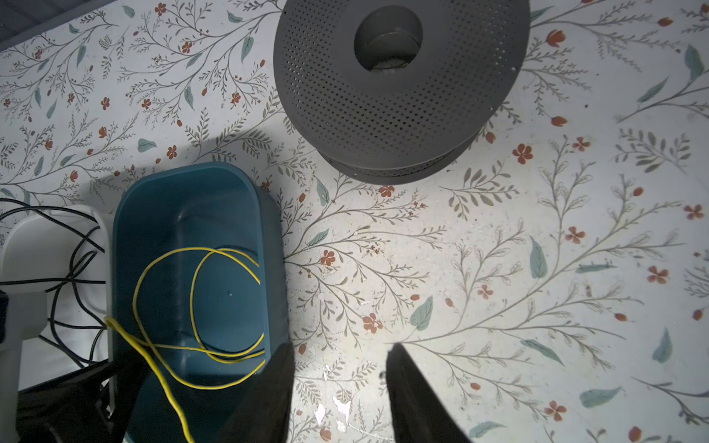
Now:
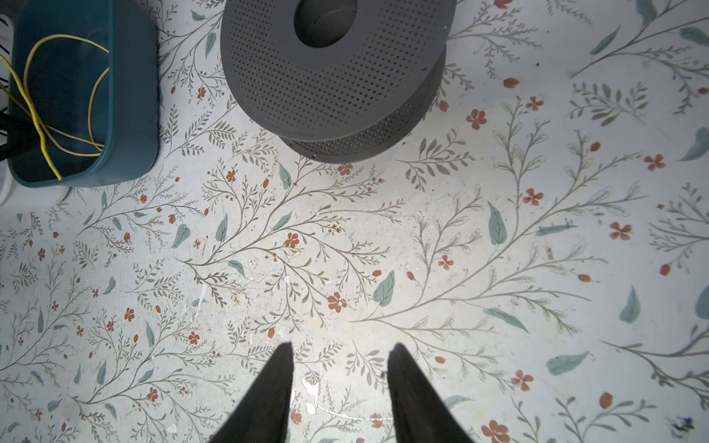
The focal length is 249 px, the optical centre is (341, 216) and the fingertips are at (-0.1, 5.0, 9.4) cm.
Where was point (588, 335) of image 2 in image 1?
[621, 371]
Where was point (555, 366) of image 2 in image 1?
[588, 399]
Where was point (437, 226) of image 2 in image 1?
[478, 255]
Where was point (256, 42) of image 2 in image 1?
[313, 61]
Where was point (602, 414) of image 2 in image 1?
out of view
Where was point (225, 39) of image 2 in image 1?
[278, 53]
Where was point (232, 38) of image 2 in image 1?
[287, 53]
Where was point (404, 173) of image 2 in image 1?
[447, 200]
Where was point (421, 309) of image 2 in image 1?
[459, 336]
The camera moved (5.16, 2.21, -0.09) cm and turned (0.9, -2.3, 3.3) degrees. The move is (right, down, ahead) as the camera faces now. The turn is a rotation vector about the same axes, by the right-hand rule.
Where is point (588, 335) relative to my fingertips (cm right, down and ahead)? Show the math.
In image 1: (621, 371)
Lens distortion: small
With the camera's turn undone = (621, 371) rotated by (-0.9, 2.3, -3.3) degrees = (657, 367)
Disparity in x = 657 - 588 = 69 px
Pixels from centre = 657 - 341 = 316 px
Depth = (focal length · move right - pixels from centre · move ahead) / disparity = (249 · 5.16 - 316 · (-0.09)) / 69 = (1284.84 - (-28.44)) / 69 = 1313.28 / 69 = 19.0 cm
Right of the camera ≈ 19.0 cm
Down from the camera ≈ 8.6 cm
From the fingertips = (right, down, depth) - fingertips = (19.0, 8.6, 19.0) - (-0.1, 5.0, 9.4) = (19.1, 3.6, 9.6) cm
Between the fingers? no
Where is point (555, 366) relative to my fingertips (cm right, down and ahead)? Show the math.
In image 1: (588, 399)
Lens distortion: small
With the camera's turn undone = (588, 399) rotated by (-0.9, 2.3, -3.3) degrees = (623, 398)
Disparity in x = 623 - 555 = 68 px
Pixels from centre = 623 - 341 = 282 px
Depth = (focal length · move right - pixels from centre · move ahead) / disparity = (249 · 5.16 - 282 · (-0.09)) / 68 = (1284.84 - (-25.38)) / 68 = 1310.22 / 68 = 19.3 cm
Right of the camera ≈ 16.7 cm
Down from the camera ≈ 11.0 cm
From the fingertips = (right, down, depth) - fingertips = (16.7, 11.0, 19.3) - (-0.1, 5.0, 9.4) = (16.8, 6.0, 9.9) cm
Between the fingers? no
